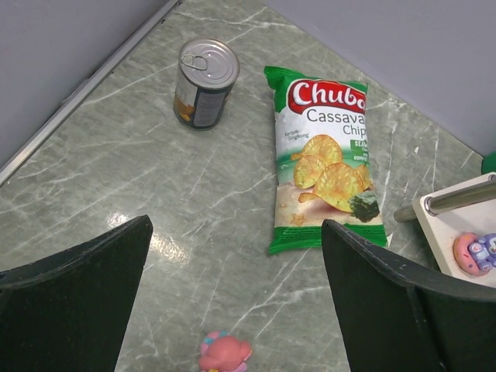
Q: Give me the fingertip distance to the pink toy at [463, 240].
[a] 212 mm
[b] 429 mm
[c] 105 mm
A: b
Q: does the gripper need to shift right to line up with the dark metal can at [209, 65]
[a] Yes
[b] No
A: b
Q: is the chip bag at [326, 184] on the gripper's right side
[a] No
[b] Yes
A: b
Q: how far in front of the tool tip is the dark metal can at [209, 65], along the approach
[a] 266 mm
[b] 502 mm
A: a
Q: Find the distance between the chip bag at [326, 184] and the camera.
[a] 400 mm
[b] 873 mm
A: a
